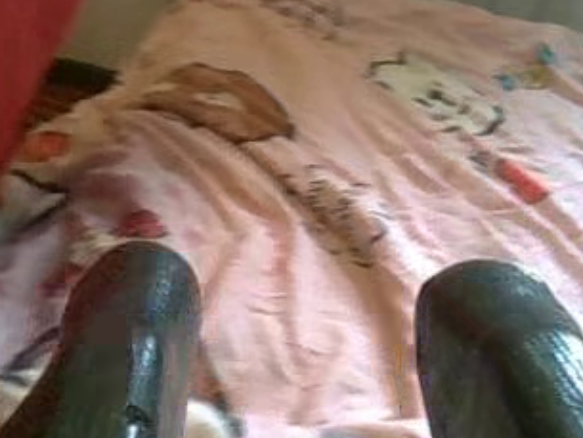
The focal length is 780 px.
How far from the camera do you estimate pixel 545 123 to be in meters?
1.049

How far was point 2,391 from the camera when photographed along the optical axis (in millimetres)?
358

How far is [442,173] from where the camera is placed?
0.864 metres

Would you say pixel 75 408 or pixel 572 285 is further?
pixel 572 285

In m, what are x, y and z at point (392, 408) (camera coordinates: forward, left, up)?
(0.548, -0.071, -0.136)

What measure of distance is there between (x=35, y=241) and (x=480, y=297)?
0.619m

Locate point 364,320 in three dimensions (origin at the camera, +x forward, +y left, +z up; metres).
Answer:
(0.623, -0.057, -0.082)

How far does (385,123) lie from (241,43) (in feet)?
0.763

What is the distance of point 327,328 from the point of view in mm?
606

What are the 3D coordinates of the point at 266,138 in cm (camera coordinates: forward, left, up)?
(82.0, 2.9, 8.5)

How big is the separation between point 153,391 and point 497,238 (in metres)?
0.748

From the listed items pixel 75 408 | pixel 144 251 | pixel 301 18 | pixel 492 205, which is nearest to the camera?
pixel 75 408

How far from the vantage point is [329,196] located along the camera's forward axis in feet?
2.433

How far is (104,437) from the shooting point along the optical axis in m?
0.062

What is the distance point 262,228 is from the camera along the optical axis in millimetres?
691

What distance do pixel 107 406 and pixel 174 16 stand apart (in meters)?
1.101

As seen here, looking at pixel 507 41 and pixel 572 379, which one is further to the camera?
pixel 507 41

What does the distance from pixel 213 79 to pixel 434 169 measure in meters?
0.279

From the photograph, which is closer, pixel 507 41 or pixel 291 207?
pixel 291 207

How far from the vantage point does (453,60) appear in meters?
1.143

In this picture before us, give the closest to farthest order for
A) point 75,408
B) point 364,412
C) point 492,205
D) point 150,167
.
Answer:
1. point 75,408
2. point 364,412
3. point 150,167
4. point 492,205

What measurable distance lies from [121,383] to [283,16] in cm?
108.6

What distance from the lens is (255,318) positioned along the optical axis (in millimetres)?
587
